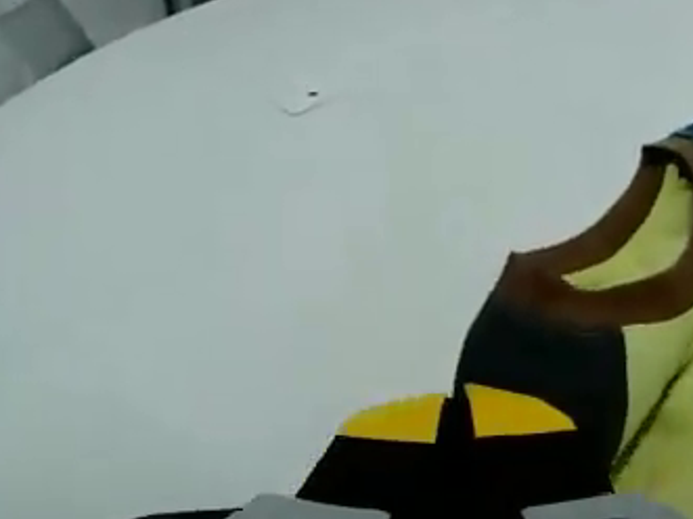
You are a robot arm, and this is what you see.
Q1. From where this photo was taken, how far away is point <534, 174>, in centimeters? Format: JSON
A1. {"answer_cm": 26.3}

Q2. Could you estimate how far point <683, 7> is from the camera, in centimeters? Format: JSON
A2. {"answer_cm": 48.0}

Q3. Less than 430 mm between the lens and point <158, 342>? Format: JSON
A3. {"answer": true}

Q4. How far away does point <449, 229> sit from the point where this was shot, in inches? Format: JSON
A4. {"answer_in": 9.7}

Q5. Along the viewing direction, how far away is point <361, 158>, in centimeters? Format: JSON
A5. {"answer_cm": 30.6}

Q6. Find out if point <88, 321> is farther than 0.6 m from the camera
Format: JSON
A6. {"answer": false}

